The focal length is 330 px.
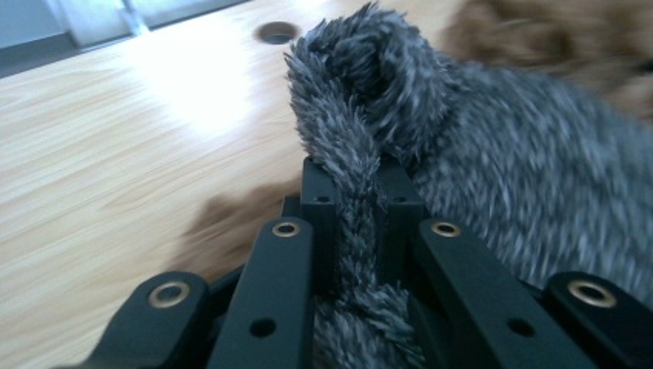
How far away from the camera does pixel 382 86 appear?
0.360 feet

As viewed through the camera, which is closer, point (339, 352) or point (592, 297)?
point (592, 297)

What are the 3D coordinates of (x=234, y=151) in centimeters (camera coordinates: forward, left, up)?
(27.7, 7.5, 2.7)

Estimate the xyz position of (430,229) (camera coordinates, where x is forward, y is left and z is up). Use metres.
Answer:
(0.076, -0.024, -0.011)

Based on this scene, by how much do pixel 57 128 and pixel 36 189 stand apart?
0.067 meters

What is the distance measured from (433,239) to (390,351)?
32 millimetres

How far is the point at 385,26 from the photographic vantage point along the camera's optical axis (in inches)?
4.18

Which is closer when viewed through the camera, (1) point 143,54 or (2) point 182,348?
(2) point 182,348

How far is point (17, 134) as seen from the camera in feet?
0.930

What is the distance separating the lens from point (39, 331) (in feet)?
0.629

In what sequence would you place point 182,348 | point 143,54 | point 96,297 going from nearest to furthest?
point 182,348
point 96,297
point 143,54

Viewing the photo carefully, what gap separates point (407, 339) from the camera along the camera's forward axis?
0.265 feet

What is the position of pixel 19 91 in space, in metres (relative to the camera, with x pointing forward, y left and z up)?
(0.317, 0.292, 0.089)

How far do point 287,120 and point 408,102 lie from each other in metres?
0.203

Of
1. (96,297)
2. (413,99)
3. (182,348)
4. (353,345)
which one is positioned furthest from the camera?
(96,297)

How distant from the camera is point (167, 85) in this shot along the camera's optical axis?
326 mm

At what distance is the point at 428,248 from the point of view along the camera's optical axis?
0.070m

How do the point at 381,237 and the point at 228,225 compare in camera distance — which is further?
the point at 228,225

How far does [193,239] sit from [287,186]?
0.251 ft

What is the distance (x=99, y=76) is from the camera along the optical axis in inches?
13.09

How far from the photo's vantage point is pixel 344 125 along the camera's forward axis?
10.3cm

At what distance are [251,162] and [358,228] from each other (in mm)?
191
